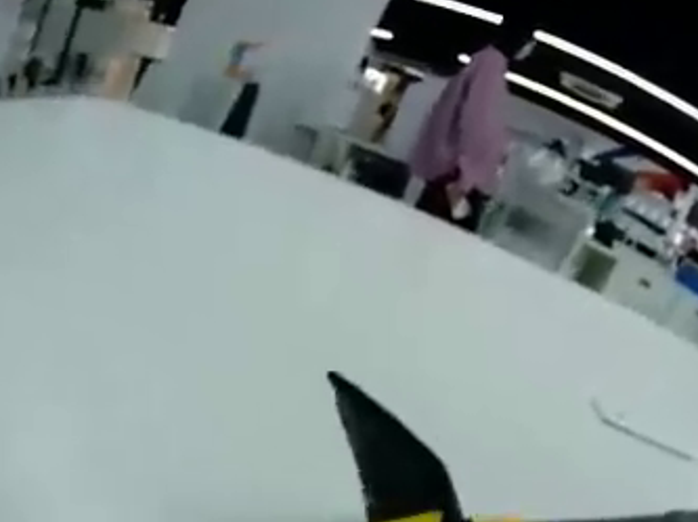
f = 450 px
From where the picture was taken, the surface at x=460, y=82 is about 66.9 in away.
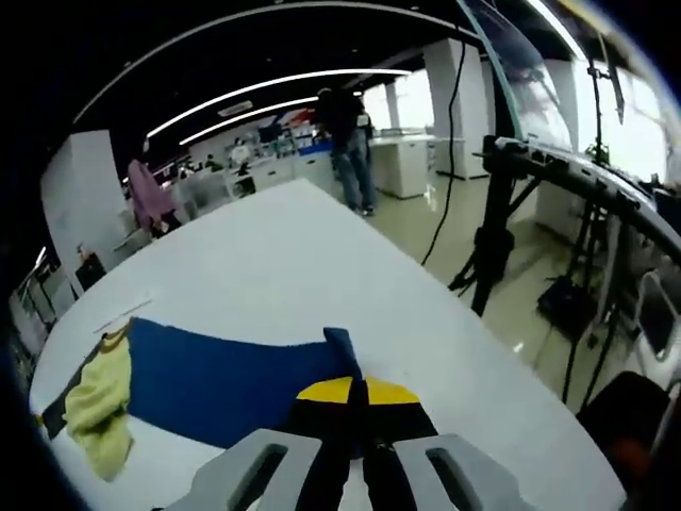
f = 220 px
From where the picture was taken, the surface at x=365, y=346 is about 7.8 in away.
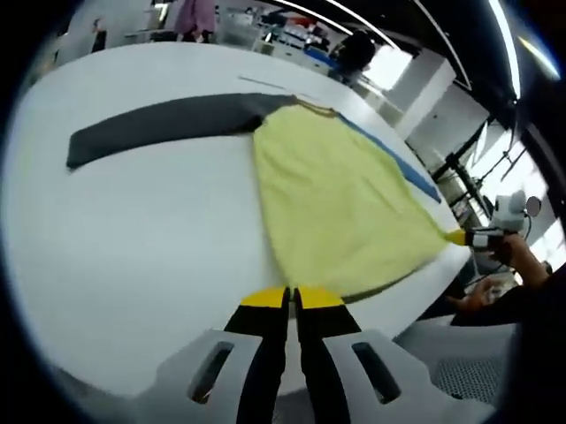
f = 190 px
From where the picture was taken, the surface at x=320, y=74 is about 35.2 in away.
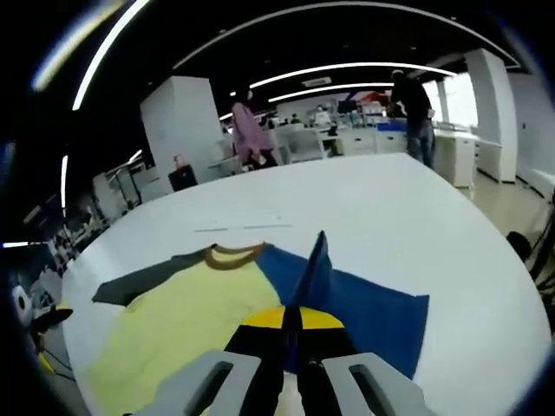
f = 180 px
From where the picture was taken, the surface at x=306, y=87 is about 168.3 in away.
